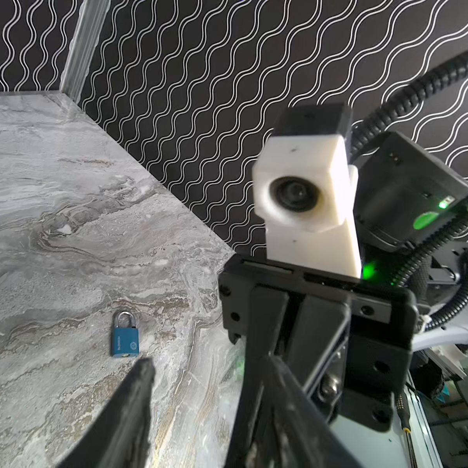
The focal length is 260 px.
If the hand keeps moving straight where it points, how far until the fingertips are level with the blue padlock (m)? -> Approximately 0.191 metres
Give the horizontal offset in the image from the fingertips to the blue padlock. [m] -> 0.117 metres to the left
